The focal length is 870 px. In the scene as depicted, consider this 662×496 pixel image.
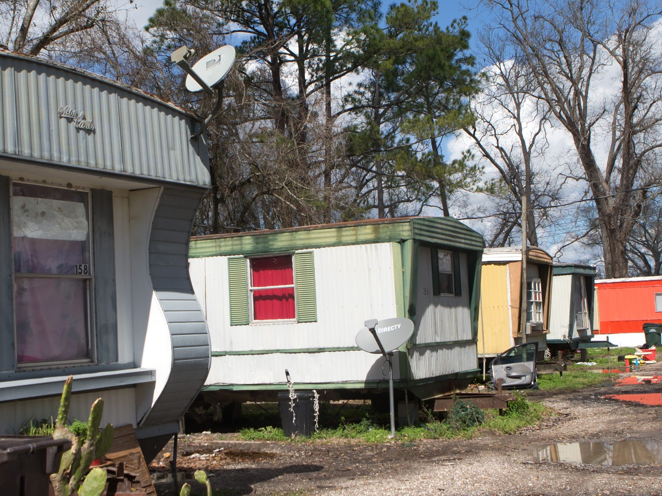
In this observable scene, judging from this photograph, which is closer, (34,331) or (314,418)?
(34,331)

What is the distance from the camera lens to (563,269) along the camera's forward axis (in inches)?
1011

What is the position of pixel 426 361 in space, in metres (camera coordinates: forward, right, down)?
(12.91, 1.40, 1.68)

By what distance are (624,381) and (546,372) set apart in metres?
2.38

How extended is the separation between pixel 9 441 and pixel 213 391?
852 cm

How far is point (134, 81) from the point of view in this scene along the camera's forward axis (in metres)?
19.8

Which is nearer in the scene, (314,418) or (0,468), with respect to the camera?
(0,468)

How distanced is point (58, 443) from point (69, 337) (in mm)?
1784

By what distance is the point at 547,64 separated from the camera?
38.0 meters

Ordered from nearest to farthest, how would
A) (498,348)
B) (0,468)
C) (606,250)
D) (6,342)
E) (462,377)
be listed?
(0,468) → (6,342) → (462,377) → (498,348) → (606,250)

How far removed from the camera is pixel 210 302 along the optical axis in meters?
13.4

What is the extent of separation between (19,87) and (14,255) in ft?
4.01

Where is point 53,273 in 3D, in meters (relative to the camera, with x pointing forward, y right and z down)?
(6.58, -2.11, 0.19)

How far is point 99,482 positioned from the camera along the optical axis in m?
5.40

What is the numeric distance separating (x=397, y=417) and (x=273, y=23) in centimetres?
1325

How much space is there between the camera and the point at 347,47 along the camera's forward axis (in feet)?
78.6

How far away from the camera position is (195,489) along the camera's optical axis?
26.3 ft

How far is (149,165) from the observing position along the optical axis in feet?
22.9

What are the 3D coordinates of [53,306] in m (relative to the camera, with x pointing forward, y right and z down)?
(6.57, -2.10, 0.44)

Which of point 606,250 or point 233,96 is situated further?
point 606,250

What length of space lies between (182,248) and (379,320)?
201 inches

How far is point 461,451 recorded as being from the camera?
1057cm

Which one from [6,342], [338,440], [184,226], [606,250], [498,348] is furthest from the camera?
[606,250]
